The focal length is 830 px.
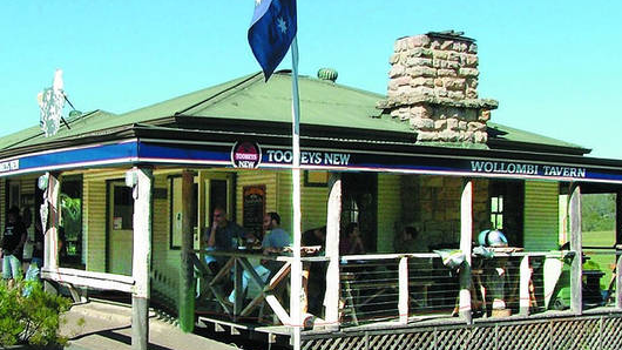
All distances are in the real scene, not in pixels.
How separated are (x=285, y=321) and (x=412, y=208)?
17.3 ft

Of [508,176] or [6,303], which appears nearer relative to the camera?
[6,303]

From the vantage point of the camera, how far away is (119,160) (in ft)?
31.5

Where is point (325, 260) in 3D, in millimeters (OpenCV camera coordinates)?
(194, 1136, 11041)

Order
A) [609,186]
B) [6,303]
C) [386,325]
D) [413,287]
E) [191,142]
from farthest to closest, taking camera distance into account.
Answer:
[609,186] → [413,287] → [386,325] → [191,142] → [6,303]

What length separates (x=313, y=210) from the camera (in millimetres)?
14212

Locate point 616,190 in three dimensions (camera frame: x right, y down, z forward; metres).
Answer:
(6.69, 0.35, 18.44)

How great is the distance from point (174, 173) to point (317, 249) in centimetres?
449

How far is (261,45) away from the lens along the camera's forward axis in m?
7.84

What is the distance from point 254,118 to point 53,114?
348 cm

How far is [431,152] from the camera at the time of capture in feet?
40.1

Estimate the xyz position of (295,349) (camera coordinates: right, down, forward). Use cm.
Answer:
(-15, 168, 798)

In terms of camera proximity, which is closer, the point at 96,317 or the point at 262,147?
the point at 262,147

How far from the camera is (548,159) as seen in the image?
1385 centimetres

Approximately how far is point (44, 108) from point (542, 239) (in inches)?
404

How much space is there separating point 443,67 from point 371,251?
3.83 metres

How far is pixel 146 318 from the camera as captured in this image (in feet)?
30.8

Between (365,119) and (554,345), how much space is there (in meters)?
5.25

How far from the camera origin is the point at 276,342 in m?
10.9

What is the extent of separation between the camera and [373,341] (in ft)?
38.5

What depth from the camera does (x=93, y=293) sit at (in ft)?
52.0

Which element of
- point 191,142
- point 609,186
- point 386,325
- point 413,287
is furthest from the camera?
point 609,186

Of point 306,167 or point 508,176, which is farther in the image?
point 508,176
